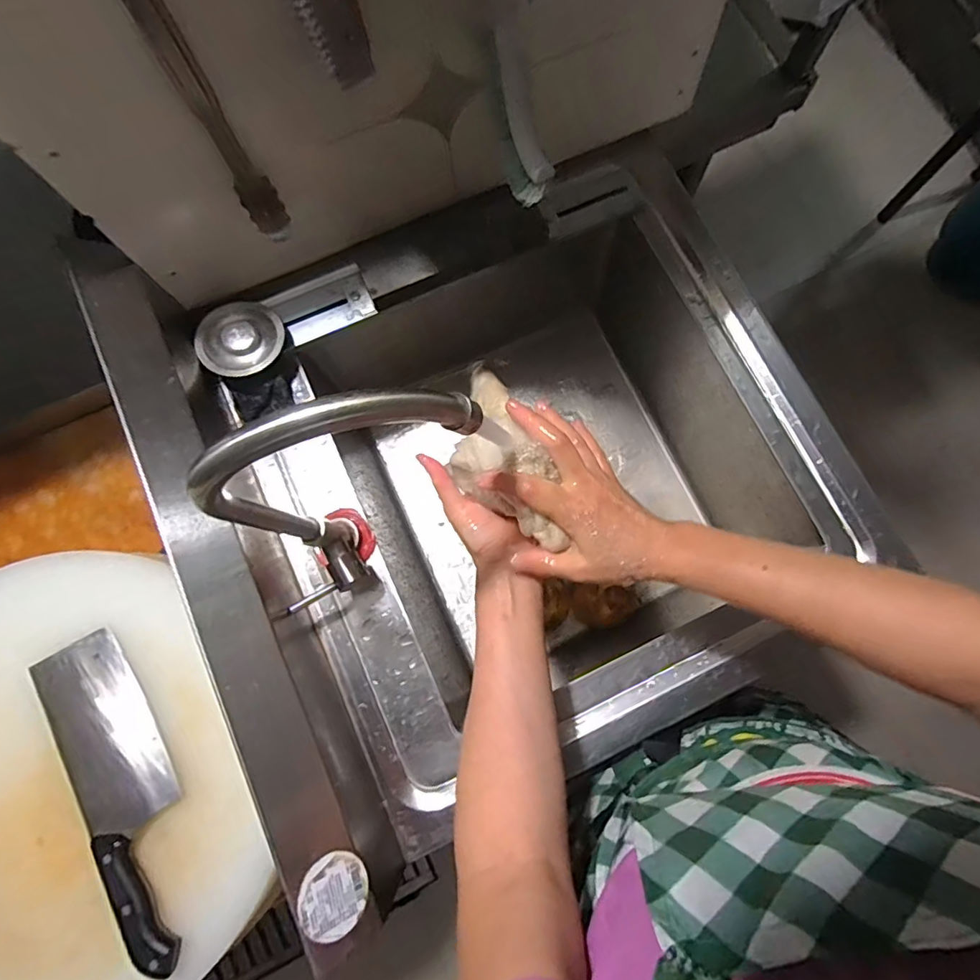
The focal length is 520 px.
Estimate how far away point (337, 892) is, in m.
0.353
